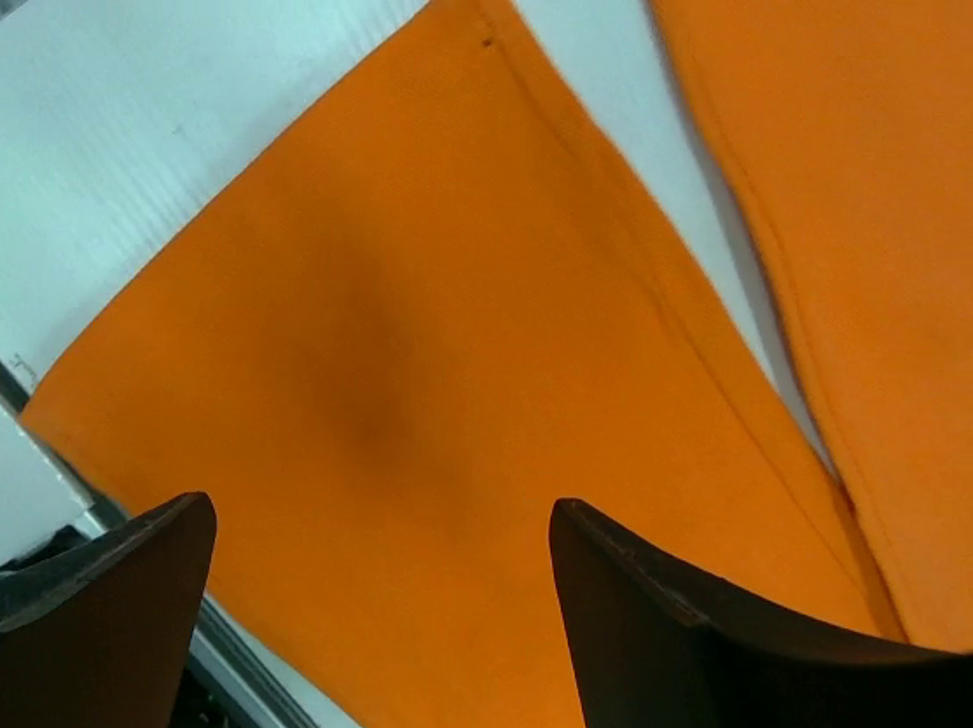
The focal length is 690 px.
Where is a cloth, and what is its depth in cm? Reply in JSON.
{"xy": [435, 323], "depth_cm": 25.5}
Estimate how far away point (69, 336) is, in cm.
24.9
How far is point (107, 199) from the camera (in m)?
0.235
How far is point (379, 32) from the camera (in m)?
0.225
